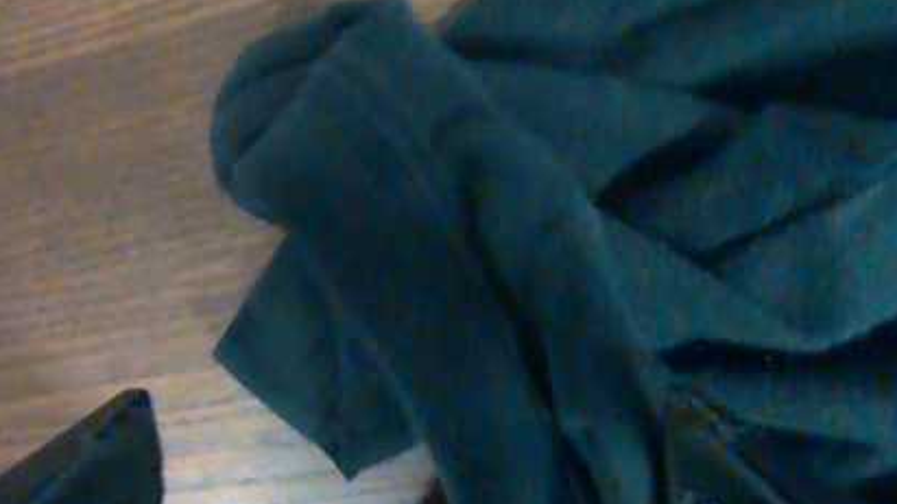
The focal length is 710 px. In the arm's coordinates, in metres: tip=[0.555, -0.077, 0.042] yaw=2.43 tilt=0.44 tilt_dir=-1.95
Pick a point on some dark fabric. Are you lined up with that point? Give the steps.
Dark fabric: at (725, 169)
Spot straight below the gripper: (435, 356)
Gap right in the image ≈ 0.049 m
Gap up in the image ≈ 0.035 m
Image right, in the arm's axes = (cos(yaw), sin(yaw)) = (cos(2.43), sin(2.43)) = (-0.757, 0.653)
Image up, in the arm's axes = (-sin(yaw), cos(yaw)) = (-0.653, -0.757)
Move = gap right × image right + gap up × image up = 0.049 × (-0.757, 0.653) + 0.035 × (-0.653, -0.757) = (-0.060, 0.006) m
Goal = tip + move = (0.555, -0.077) + (-0.060, 0.006) = (0.495, -0.071) m
Distance to move = √((-0.060)² + 0.006²) = 0.060 m
Lined up (within 0.02 m)? 0.060 ≥ 0.02, so no
